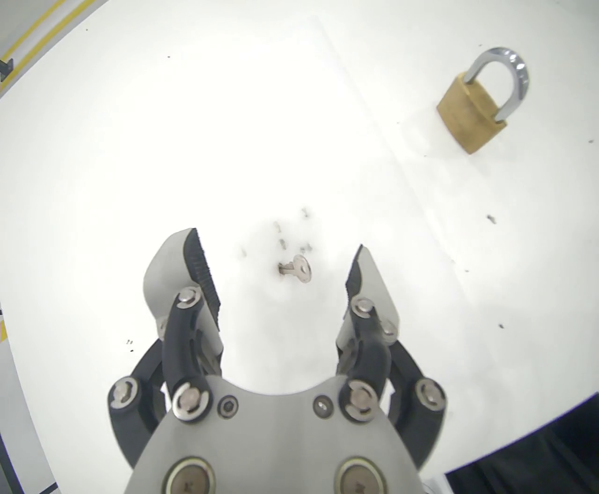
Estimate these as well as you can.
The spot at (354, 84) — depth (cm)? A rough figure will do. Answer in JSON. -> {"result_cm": 17}
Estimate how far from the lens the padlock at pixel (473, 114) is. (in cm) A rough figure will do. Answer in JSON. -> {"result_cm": 13}
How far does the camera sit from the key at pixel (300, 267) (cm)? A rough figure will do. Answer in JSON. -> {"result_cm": 16}
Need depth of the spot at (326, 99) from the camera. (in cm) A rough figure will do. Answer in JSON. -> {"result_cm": 18}
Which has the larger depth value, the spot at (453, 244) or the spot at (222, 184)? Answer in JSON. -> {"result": "spot at (222, 184)"}
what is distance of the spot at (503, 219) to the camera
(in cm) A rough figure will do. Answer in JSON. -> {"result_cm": 15}
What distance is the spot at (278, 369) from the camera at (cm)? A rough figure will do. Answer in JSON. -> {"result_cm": 16}
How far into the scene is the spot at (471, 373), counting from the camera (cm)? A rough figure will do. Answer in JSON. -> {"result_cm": 14}
